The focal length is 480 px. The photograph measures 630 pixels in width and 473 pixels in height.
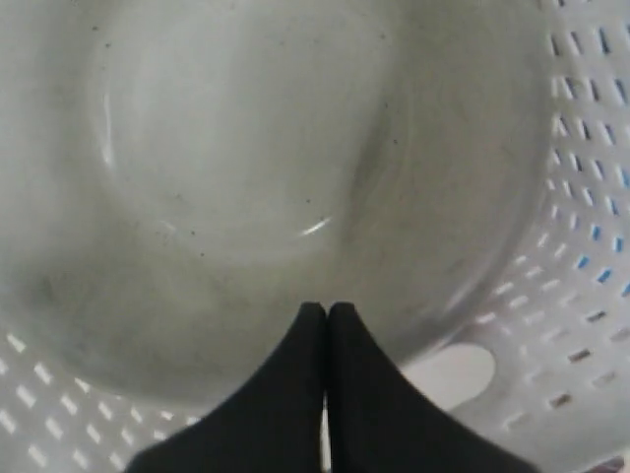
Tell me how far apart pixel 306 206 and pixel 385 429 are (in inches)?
4.00

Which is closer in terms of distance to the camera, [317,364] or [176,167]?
[317,364]

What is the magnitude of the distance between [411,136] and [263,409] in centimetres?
10.7

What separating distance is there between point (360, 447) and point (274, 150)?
108 mm

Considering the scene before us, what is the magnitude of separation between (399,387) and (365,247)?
0.09 meters

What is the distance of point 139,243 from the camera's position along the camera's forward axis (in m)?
0.16

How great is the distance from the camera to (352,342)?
0.316 feet

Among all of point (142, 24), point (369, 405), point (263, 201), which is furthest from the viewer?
point (263, 201)

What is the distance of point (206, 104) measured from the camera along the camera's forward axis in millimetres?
148

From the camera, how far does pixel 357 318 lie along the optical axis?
110 mm

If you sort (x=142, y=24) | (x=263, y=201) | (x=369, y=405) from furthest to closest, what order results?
(x=263, y=201)
(x=142, y=24)
(x=369, y=405)

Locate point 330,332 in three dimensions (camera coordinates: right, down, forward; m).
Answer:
(0.003, 0.024, 0.103)

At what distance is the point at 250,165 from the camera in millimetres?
155

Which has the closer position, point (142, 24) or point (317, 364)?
point (317, 364)

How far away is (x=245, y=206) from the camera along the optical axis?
0.16m

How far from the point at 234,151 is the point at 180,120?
1.9 cm

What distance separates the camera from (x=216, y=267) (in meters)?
0.16

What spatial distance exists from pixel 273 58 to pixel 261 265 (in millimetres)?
67

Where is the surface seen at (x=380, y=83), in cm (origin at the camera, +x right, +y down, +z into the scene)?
(2.0, -4.1, 14.9)

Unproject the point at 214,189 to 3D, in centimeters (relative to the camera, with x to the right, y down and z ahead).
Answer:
(-3.2, -0.9, 15.8)

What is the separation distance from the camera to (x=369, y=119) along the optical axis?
15.3 centimetres

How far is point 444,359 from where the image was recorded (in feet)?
0.56

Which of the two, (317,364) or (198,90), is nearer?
(317,364)
